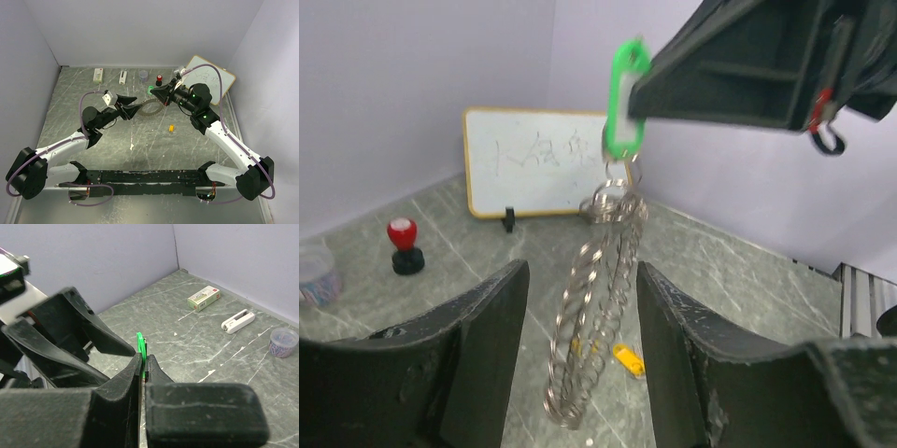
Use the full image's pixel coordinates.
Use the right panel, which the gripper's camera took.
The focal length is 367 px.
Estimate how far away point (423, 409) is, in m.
0.06
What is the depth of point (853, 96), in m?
0.24
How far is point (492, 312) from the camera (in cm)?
9.6
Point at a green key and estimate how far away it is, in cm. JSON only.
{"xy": [623, 98], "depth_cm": 15.4}
